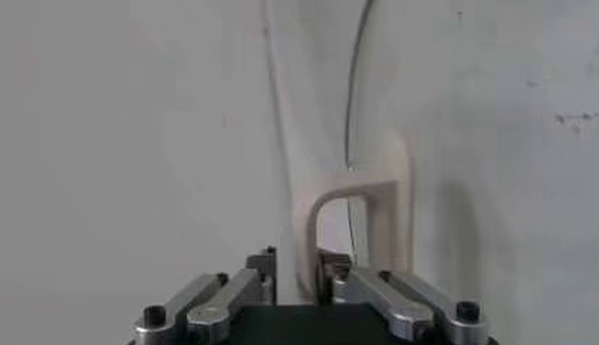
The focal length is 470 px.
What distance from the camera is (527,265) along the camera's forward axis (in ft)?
0.622

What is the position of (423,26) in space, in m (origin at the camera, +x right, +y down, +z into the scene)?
(0.059, -0.071, 0.229)

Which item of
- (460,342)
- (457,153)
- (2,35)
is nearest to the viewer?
(460,342)

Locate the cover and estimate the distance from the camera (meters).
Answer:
[556, 138], 0.162 meters

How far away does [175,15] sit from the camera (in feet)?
1.816

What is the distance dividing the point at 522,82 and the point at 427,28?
0.067 meters

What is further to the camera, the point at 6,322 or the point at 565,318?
the point at 6,322

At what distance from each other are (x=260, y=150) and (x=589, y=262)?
47.5cm

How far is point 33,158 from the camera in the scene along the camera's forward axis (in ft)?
1.799

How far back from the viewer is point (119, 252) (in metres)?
0.593

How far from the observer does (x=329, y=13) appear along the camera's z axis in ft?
1.157

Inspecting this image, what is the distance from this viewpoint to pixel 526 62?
168 mm

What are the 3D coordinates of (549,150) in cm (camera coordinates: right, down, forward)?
(8.6, -0.8, 16.6)

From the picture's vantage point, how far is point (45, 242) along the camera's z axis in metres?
0.570

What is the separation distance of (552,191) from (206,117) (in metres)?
0.470

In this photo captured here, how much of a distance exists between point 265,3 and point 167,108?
0.177m

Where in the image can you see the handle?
(359, 204)

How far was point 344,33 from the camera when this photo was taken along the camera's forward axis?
13.01 inches

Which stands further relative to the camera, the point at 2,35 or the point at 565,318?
the point at 2,35
